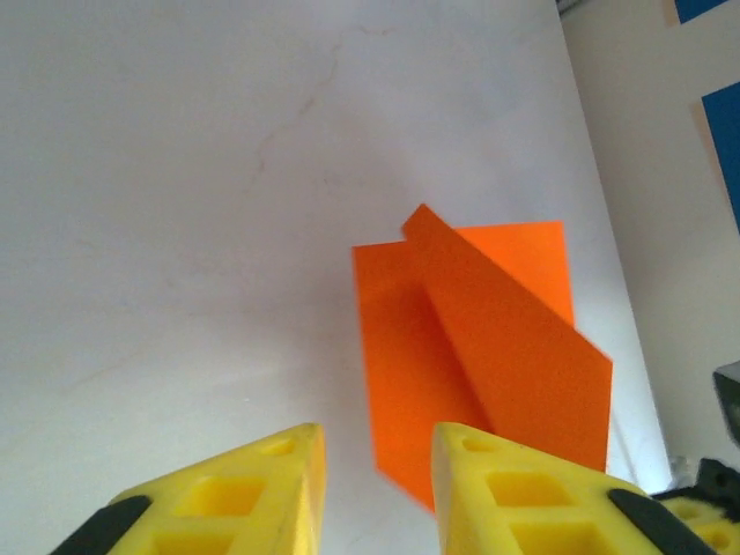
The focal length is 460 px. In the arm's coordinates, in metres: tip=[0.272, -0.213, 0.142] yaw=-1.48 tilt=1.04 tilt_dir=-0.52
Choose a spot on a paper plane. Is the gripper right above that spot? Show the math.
Paper plane: pixel (486, 370)
Where the gripper would land: (155, 441)
Error right in the image ≈ 0.092 m
Error up in the image ≈ 0.027 m
Image right, in the arm's axes = (cos(yaw), sin(yaw)) = (cos(-1.48), sin(-1.48)) = (0.091, -0.996)
Image up, in the arm's axes = (-sin(yaw), cos(yaw)) = (0.996, 0.091)
Move = error right × image right + error up × image up = 0.092 × (0.091, -0.996) + 0.027 × (0.996, 0.091) = (0.035, -0.089) m
New position = tip + move = (0.272, -0.213) + (0.035, -0.089) = (0.307, -0.302) m
Distance to move = √(0.035² + (-0.089)²) = 0.096 m
Lined up (within 0.02 m)? 0.096 ≥ 0.02, so no
